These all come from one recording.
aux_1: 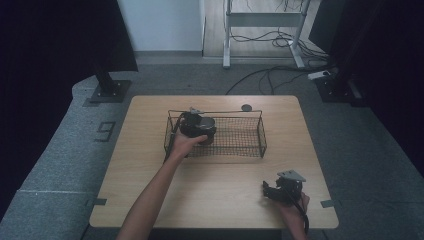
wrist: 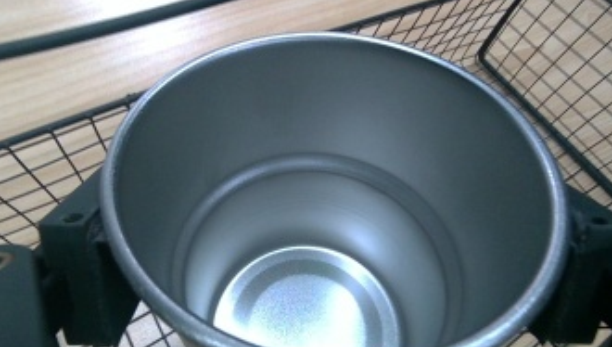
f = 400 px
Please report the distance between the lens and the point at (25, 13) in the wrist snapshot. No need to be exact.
0.25 m.
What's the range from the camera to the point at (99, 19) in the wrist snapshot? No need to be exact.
0.26 m.
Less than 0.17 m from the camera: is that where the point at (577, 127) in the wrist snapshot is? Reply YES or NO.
NO.
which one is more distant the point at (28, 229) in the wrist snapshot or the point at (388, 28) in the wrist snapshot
The point at (388, 28) in the wrist snapshot.
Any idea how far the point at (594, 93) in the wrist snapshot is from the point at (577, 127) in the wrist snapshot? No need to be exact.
0.04 m.
